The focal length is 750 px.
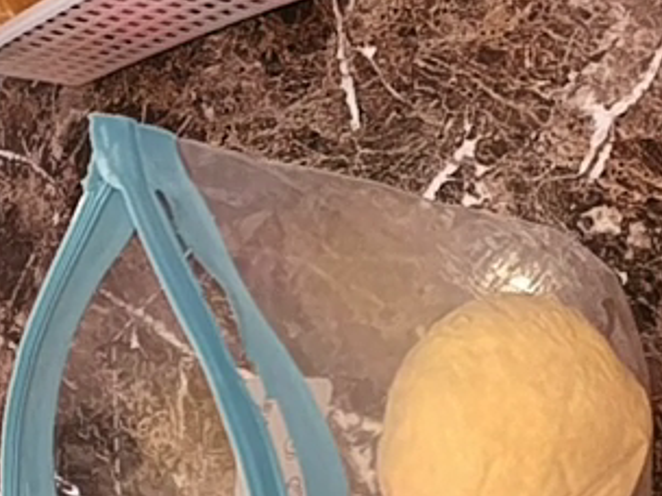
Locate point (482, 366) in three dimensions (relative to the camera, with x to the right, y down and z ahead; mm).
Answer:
(38, 29, 182)

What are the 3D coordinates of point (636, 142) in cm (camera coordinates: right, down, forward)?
(11.4, -4.1, 26.2)

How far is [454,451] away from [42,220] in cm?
36.6

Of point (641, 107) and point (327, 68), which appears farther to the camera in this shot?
point (327, 68)

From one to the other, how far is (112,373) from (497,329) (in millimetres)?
254

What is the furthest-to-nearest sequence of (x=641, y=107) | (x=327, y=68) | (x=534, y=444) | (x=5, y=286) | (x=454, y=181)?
(x=5, y=286)
(x=327, y=68)
(x=454, y=181)
(x=641, y=107)
(x=534, y=444)

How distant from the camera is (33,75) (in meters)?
0.433

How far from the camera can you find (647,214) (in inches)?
9.95

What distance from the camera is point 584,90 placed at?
281 millimetres

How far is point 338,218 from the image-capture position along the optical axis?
0.321m

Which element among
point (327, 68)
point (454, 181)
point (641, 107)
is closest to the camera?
point (641, 107)

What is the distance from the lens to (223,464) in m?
0.322

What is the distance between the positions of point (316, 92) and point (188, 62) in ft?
0.348

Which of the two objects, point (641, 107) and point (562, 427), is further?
point (641, 107)

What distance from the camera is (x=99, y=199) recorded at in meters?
0.115

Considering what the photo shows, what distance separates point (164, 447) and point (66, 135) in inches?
9.37

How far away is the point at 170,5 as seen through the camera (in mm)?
363

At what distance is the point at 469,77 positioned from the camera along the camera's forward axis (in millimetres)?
312

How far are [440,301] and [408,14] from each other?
0.144 m

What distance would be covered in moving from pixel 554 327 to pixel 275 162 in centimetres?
19.2

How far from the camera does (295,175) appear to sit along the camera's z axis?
1.111 ft

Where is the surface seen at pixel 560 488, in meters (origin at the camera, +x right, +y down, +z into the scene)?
(0.058, 0.058, 0.172)

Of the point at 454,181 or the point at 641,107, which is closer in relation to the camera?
the point at 641,107
